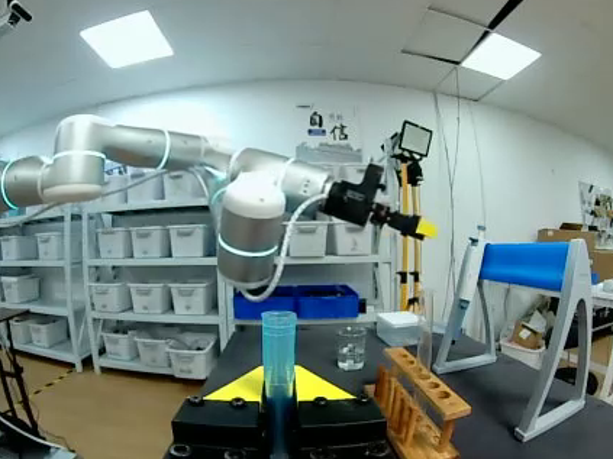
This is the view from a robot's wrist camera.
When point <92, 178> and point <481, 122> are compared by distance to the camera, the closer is point <92, 178>.
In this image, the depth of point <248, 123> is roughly 2.7 metres.
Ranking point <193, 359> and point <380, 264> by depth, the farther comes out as point <380, 264>.
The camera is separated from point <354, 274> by 2.6 metres.
